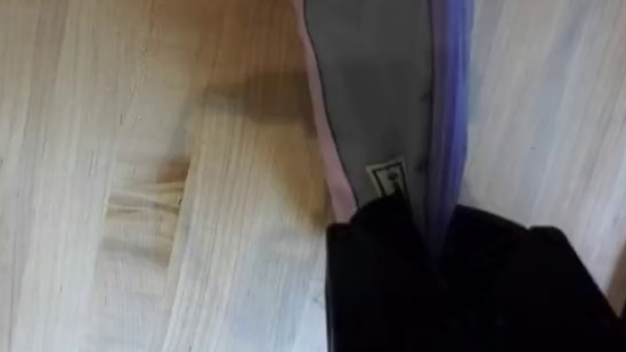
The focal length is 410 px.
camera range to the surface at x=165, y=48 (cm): 26
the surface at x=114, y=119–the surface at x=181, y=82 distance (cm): 5
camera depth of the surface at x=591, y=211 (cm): 26
